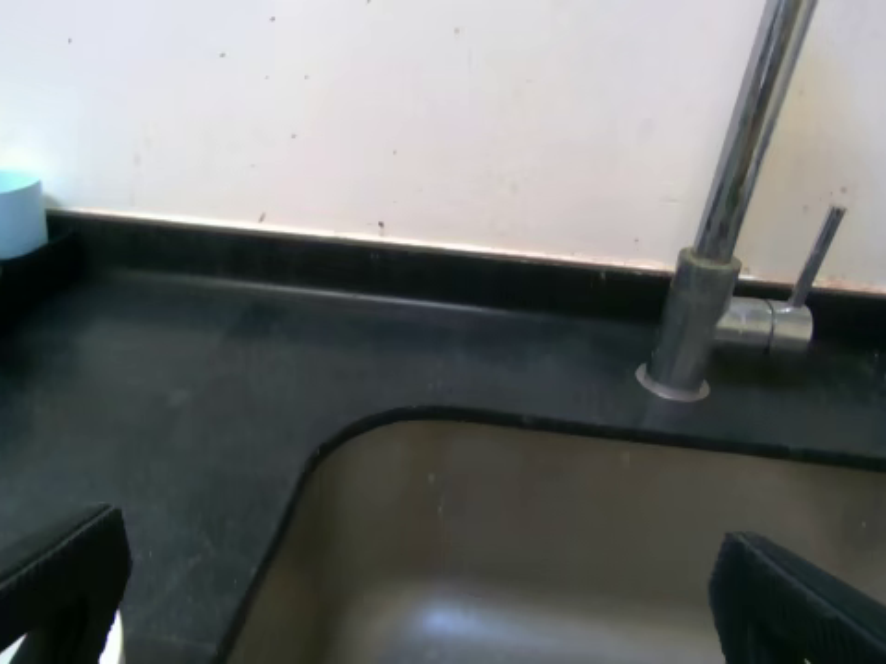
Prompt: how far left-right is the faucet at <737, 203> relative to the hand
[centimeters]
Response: 18.4 centimeters right, more or less.

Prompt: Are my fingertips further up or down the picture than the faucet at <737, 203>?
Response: The fingertips are further down in the picture.

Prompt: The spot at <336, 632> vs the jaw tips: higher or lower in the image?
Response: In the image, the spot at <336, 632> appears lower than the jaw tips.

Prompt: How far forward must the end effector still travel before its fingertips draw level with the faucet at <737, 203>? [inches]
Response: Approximately 11.4 inches.

